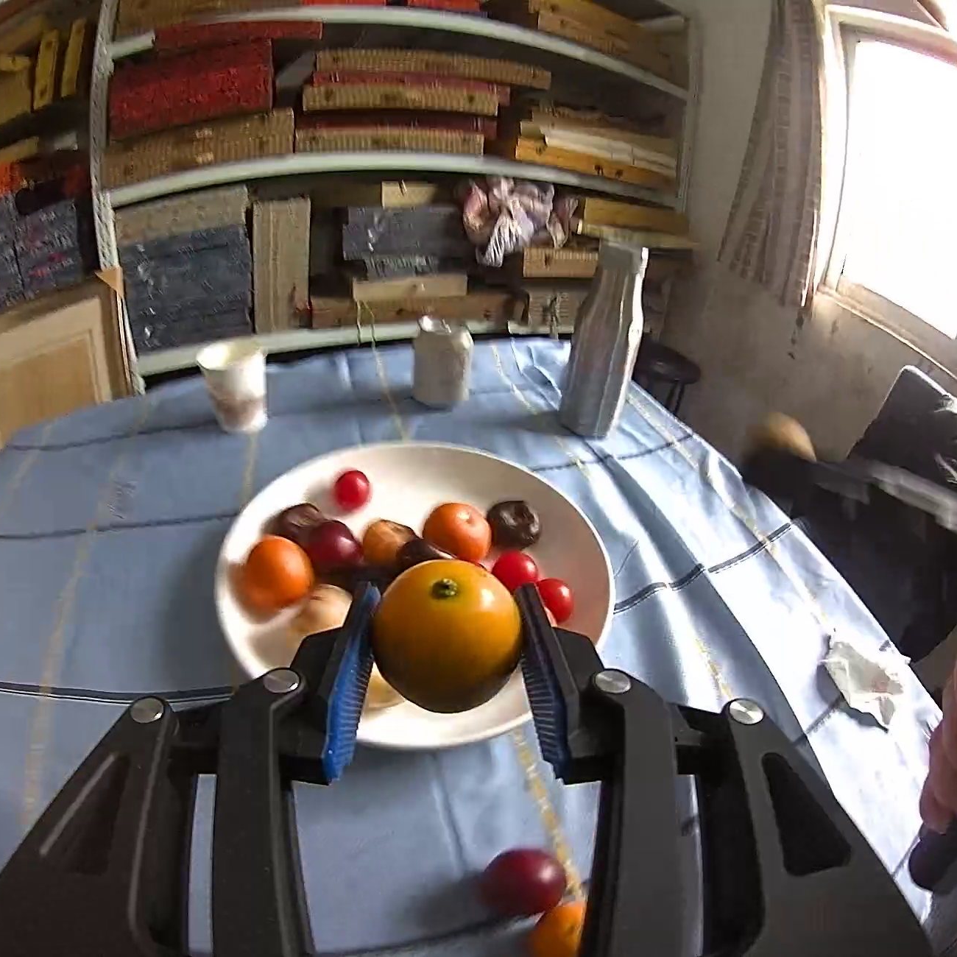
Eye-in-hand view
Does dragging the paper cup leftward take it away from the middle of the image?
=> yes
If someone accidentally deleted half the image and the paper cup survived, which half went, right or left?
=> right
